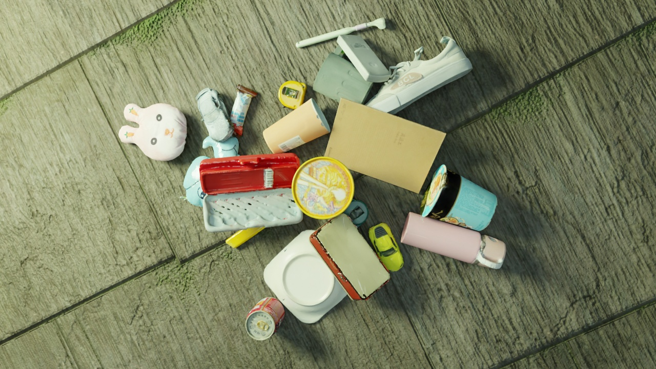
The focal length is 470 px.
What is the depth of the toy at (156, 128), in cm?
100.3
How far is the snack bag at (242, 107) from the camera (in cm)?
99.4
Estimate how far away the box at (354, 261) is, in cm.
94.1
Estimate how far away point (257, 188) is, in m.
0.925
